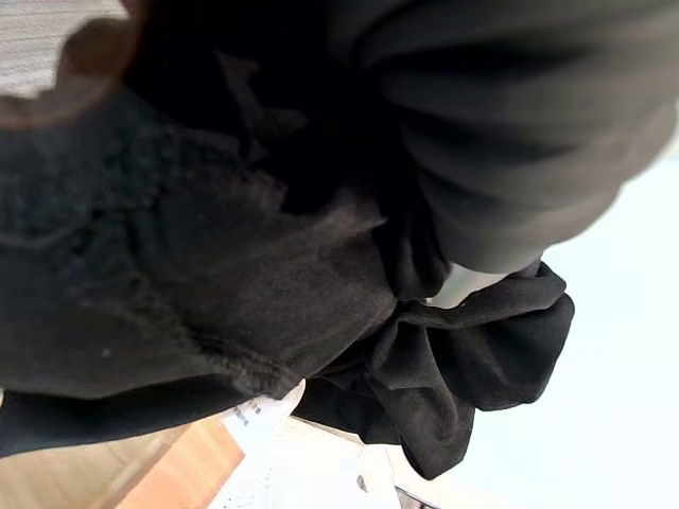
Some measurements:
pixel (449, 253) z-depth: 0.075 meters
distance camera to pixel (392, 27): 0.047 meters
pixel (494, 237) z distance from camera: 0.068 meters
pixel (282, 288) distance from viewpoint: 0.072 meters
